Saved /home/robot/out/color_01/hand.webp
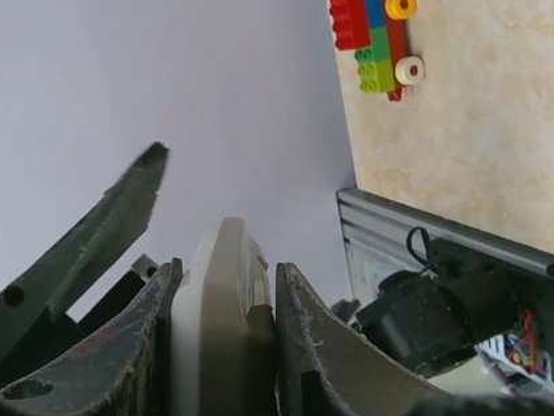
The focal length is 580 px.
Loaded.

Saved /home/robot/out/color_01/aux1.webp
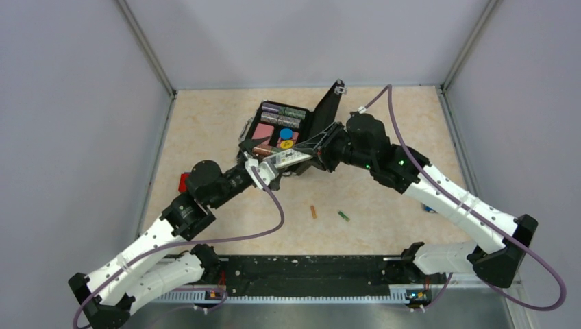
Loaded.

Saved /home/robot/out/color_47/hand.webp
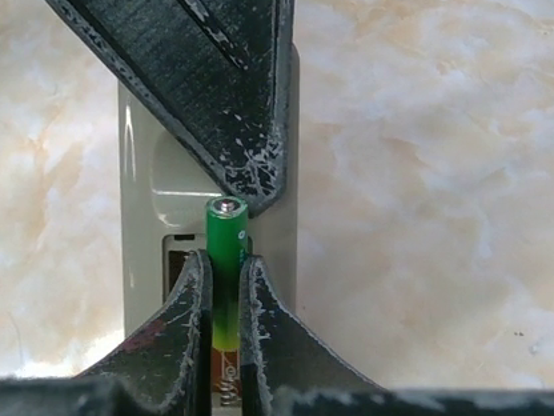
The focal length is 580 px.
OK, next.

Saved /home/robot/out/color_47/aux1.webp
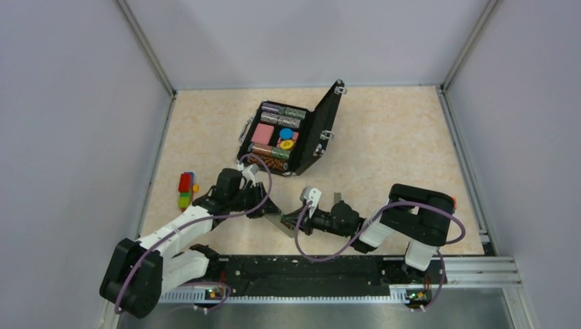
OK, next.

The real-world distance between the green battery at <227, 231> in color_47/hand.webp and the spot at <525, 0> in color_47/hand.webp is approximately 21.0cm.
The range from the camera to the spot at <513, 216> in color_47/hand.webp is 21.4cm.
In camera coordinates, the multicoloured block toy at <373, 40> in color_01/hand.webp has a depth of 56.1cm.
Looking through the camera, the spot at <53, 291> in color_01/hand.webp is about 21.0cm away.
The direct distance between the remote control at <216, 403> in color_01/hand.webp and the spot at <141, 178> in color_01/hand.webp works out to 11.4cm.
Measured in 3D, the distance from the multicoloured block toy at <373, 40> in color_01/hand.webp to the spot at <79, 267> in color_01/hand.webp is 43.2cm.
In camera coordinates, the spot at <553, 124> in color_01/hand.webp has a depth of 45.7cm.
